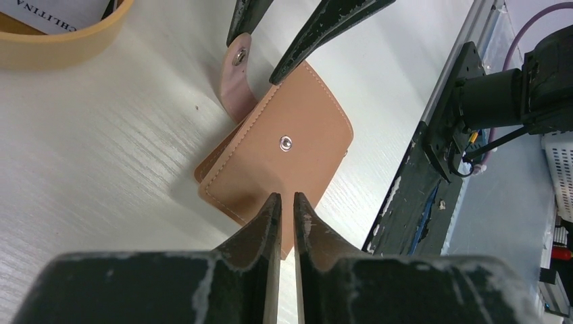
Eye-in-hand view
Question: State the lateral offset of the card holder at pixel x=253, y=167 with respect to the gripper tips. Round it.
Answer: 2 centimeters to the left, more or less.

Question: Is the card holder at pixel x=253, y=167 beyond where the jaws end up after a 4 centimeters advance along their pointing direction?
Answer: nope

